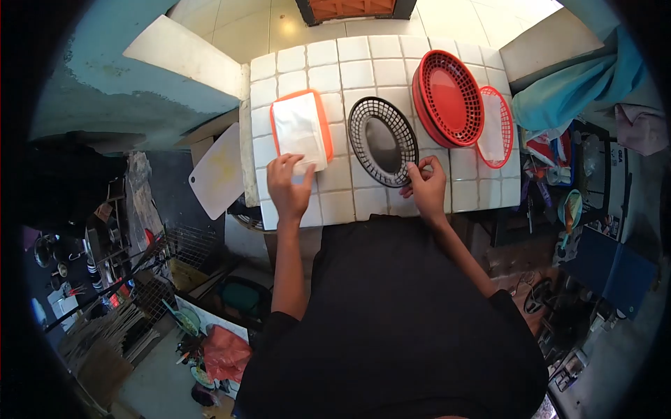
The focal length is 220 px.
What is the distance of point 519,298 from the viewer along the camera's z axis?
5.106ft

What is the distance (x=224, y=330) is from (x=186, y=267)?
84.8 centimetres

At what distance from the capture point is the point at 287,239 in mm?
422

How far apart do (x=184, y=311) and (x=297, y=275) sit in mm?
1016

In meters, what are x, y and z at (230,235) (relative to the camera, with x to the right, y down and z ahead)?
(-0.973, 0.196, 1.560)

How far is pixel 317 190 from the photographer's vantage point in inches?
20.68

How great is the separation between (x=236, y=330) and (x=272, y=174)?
926 millimetres

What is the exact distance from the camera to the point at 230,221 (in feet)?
5.068

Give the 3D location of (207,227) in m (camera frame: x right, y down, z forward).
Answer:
(-1.229, 0.146, 1.565)

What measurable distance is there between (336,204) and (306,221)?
9.1 cm

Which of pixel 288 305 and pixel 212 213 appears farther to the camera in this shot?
pixel 212 213

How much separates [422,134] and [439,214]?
0.212 metres

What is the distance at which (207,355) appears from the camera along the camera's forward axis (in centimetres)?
71.2

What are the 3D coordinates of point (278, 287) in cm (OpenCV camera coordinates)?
(-14.6, 15.8, 40.7)

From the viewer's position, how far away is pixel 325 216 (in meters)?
0.538

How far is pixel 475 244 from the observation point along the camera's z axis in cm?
107.6

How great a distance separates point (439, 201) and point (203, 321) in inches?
48.56

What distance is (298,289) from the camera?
42.3 cm

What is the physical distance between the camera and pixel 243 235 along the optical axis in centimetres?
155.5
